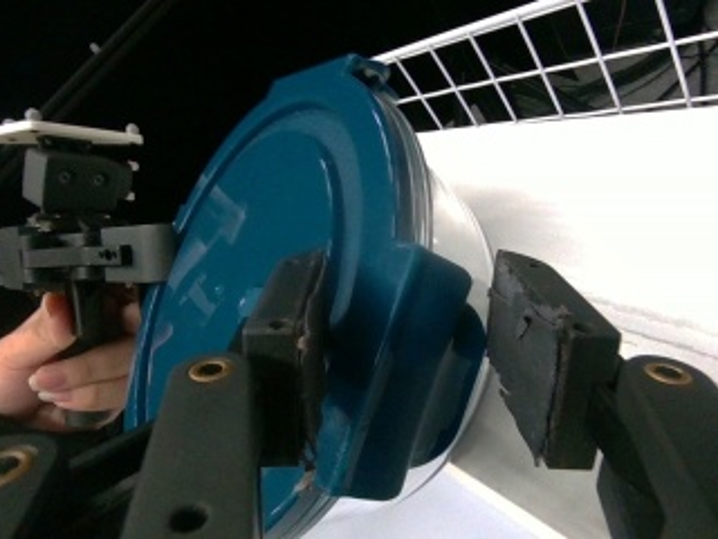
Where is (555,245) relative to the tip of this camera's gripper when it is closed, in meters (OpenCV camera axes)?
(0.163, -0.027, 0.314)

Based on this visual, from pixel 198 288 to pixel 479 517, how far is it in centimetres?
25.4

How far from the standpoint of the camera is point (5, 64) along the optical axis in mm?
960

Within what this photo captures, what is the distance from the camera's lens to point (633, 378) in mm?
66

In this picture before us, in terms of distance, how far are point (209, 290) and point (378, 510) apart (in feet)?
0.88

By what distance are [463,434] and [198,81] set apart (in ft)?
3.50

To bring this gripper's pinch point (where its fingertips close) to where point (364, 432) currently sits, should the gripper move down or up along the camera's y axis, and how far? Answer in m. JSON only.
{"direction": "down", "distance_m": 0.025}

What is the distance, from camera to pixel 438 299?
0.310ft

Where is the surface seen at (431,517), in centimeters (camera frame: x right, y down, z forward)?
(5.3, 18.1, 35.4)

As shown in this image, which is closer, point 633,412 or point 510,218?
point 633,412

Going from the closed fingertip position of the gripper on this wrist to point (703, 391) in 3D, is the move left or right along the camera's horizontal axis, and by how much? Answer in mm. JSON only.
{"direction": "right", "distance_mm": 36}

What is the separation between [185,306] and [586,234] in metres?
0.34

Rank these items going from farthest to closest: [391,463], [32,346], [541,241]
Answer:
[541,241]
[32,346]
[391,463]

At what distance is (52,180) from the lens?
257 mm

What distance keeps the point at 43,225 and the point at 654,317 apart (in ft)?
1.24

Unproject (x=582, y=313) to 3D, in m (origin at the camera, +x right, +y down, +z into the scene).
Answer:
(0.035, 0.007, 0.075)

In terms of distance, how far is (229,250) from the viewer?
198mm

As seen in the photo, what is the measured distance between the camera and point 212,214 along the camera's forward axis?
0.707 ft

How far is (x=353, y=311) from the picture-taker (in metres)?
0.10

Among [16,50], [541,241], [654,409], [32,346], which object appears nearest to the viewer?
[654,409]

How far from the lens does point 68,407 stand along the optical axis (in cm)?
25.4

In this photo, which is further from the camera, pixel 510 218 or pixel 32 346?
pixel 510 218

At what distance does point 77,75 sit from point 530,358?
1169 mm

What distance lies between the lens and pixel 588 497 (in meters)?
0.29

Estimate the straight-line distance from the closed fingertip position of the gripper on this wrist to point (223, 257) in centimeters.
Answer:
11.1

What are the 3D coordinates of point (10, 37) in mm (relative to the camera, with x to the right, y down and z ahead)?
(-690, -460, 959)

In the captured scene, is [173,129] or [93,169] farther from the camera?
[173,129]
